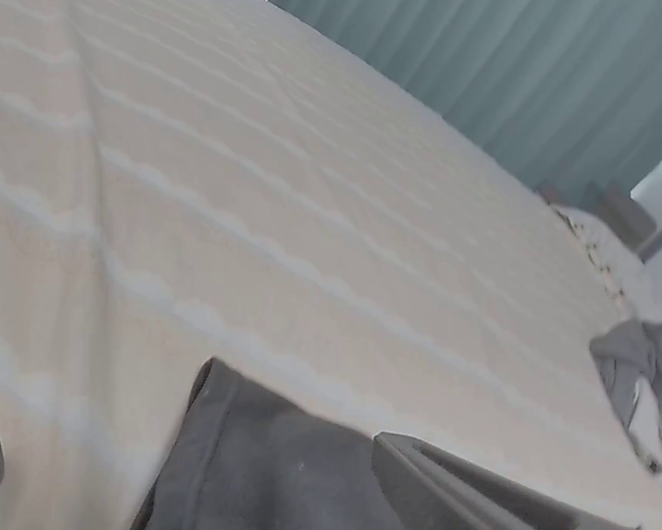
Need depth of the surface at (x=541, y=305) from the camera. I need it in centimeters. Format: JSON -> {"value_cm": 58.3}
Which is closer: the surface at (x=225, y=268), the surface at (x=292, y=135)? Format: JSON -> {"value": "surface at (x=225, y=268)"}
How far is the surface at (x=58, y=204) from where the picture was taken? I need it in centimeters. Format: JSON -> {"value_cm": 16.4}
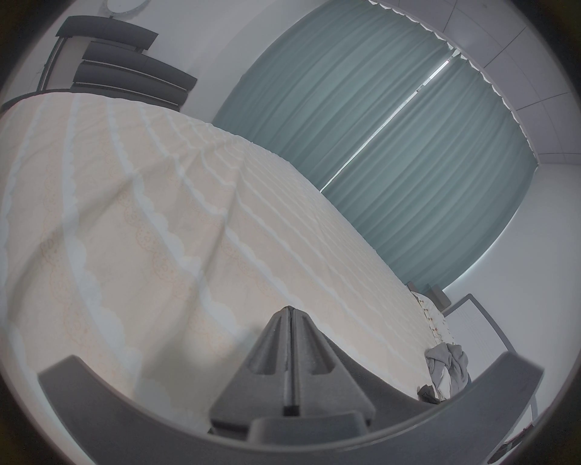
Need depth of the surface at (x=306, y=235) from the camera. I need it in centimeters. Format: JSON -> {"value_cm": 34.7}
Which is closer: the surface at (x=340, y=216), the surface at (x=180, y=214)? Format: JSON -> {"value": "surface at (x=180, y=214)"}
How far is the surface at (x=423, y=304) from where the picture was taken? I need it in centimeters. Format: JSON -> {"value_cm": 93.6}
